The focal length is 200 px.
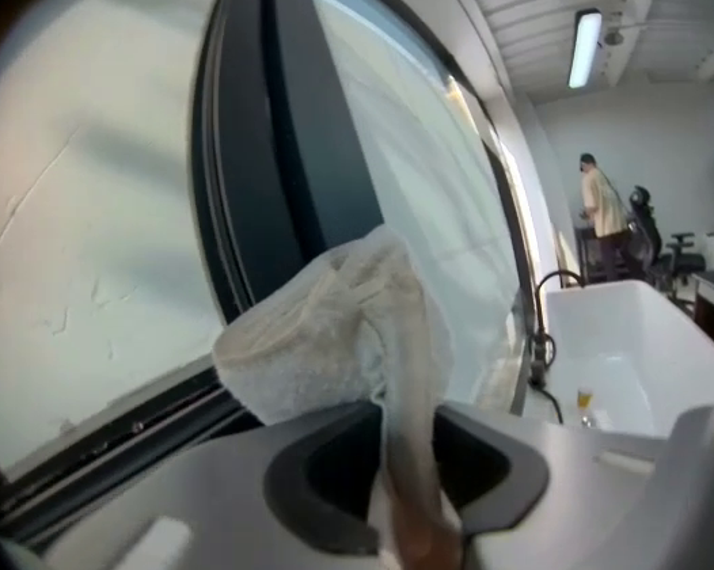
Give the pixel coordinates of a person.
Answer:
(602,208)

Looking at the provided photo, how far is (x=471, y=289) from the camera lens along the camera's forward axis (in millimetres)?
516

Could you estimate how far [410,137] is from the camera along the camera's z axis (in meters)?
0.417

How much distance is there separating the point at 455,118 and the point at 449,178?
55.3 cm

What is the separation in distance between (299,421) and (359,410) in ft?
0.085

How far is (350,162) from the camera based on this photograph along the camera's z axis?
13.9 cm

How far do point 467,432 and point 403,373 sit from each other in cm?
3.7

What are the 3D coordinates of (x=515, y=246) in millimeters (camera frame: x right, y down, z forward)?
(1149, -311, 1232)

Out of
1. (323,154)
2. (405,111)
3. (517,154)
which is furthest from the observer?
(517,154)

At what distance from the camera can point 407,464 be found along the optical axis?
7.5cm

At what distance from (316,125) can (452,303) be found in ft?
1.358

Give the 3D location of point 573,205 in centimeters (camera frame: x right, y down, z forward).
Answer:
(253.9, -104.7, 157.9)

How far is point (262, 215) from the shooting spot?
0.354ft

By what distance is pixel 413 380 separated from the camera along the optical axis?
86 millimetres

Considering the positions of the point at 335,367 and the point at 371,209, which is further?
the point at 371,209

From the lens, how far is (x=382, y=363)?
0.302ft

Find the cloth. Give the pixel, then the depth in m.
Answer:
(345,330), 0.096 m

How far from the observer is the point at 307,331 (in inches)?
3.67

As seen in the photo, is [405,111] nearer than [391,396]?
No
